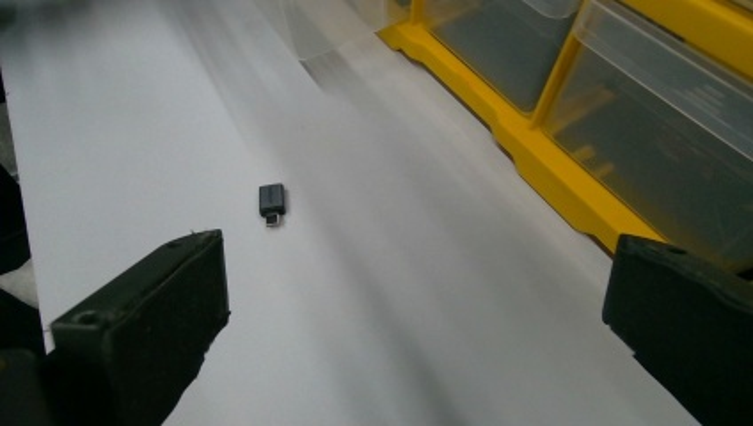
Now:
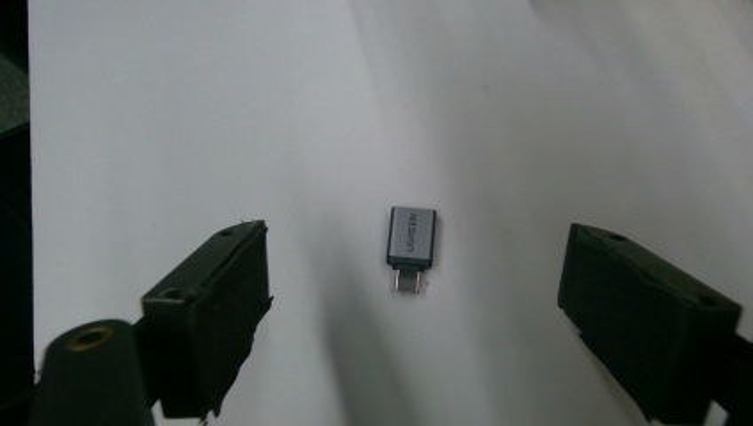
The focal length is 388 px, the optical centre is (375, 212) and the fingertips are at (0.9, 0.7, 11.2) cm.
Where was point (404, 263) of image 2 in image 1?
[268, 211]
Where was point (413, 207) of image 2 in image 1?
[269, 185]
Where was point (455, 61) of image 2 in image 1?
[284, 117]
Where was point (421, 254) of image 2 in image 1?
[277, 204]
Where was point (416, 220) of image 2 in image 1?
[272, 190]
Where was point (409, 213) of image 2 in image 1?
[268, 188]
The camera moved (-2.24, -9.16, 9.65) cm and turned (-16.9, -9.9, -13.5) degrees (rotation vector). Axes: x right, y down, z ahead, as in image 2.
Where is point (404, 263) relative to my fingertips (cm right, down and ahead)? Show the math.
In image 1: (268, 211)
Lens distortion: small
Without the rotation = (268, 211) rotated by (16.9, 9.9, 13.5) degrees = (351, 78)
Shift in y = 78 − 263 = -185 px
Pixels from centre = 78 − 212 = -134 px
Depth = (focal length × move down − pixels from centre × move ahead) ÷ shift = (388 × (-9.16) − (-134) × 9.65) ÷ (-185) = (-3554.08 − (-1293.1)) ÷ (-185) = -2260.98 ÷ (-185) = 12.2 cm
Right of the camera = (x − centre x) × depth ÷ focal length = (404 − 375) × 12.2 ÷ 388 = 0.9 cm
Down from the camera = (y − centre y) × depth ÷ focal length = (263 − 212) × 12.2 ÷ 388 = 1.6 cm
From the fingertips = (right, down, depth) − fingertips = (0.9, 1.6, 12.2) − (0.9, 0.7, 11.2) = (0.0, 0.9, 1.0) cm
Would the fingertips close on that exact spot? maybe
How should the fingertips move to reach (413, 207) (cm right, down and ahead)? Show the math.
In image 1: (269, 185)
Lens distortion: small
Without the rotation = (269, 185) rotated by (16.9, 9.9, 13.5) degrees = (357, 50)
Shift in y = 50 − 207 = -157 px
Pixels from centre = 50 − 212 = -162 px
Depth = (focal length × move down − pixels from centre × move ahead) ÷ shift = (388 × (-9.16) − (-162) × 9.65) ÷ (-157) = (-3554.08 − (-1563.3)) ÷ (-157) = -1990.78 ÷ (-157) = 12.7 cm
Right of the camera = (x − centre x) × depth ÷ focal length = (413 − 375) × 12.7 ÷ 388 = 1.2 cm
Down from the camera = (y − centre y) × depth ÷ focal length = (207 − 212) × 12.7 ÷ 388 = -0.2 cm
From the fingertips = (right, down, depth) − fingertips = (1.2, -0.2, 12.7) − (0.9, 0.7, 11.2) = (0.3, -0.9, 1.5) cm
Would the fingertips close on that exact spot? no
